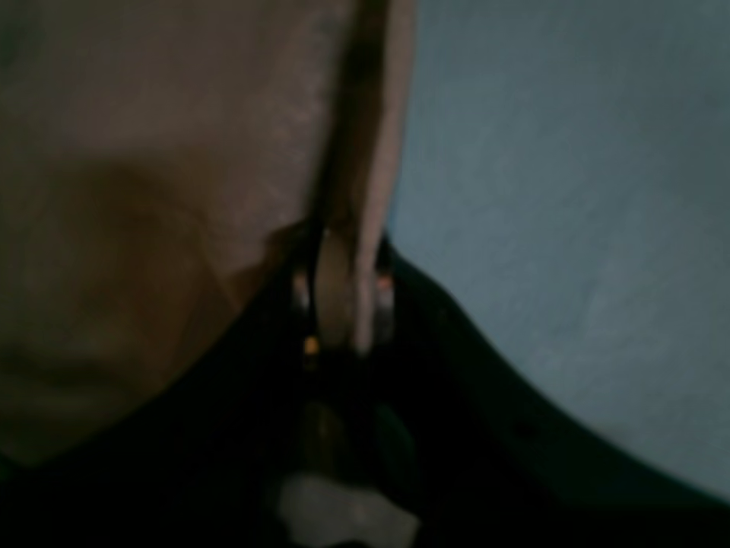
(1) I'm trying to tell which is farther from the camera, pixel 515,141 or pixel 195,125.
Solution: pixel 515,141
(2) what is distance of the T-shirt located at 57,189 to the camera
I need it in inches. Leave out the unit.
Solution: 5.2
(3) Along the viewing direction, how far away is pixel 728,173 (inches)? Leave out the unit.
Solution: 6.1
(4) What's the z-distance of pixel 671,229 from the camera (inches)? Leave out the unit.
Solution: 6.2
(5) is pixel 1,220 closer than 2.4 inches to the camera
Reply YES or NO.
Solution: NO
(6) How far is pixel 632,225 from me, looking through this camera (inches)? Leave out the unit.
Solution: 6.3
